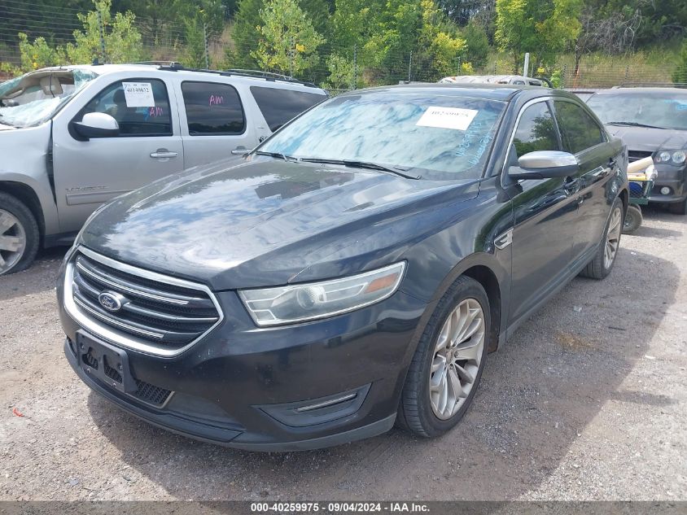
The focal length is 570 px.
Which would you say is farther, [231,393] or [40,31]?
[40,31]

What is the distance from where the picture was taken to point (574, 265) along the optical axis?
4.33 metres

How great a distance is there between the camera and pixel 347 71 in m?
18.0

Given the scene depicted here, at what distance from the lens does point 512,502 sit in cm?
242

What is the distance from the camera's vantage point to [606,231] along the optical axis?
5049 mm

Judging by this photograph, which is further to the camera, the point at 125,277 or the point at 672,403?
the point at 672,403

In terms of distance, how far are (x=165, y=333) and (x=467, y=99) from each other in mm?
2444

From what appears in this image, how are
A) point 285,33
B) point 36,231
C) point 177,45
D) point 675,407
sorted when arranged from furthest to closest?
point 177,45 > point 285,33 > point 36,231 > point 675,407

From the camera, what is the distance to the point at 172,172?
18.5ft

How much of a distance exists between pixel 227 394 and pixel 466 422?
1.40m

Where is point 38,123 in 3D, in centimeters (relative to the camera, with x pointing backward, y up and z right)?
(-495, 117, -267)

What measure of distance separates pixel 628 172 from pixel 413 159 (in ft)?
16.2

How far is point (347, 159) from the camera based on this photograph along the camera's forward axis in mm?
3445

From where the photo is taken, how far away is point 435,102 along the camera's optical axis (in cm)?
365

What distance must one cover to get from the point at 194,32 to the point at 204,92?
14.9 metres

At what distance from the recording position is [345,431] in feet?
7.56

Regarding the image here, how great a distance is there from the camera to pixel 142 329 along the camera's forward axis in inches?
90.5

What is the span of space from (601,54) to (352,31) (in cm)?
2111

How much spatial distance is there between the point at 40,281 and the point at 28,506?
292cm

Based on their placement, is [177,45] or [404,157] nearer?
[404,157]

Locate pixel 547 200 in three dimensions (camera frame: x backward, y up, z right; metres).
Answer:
(-3.57, 0.36, 1.29)

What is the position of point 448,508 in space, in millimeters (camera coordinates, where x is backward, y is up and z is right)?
(-2361, -1050, 436)

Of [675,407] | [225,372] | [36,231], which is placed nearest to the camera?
[225,372]
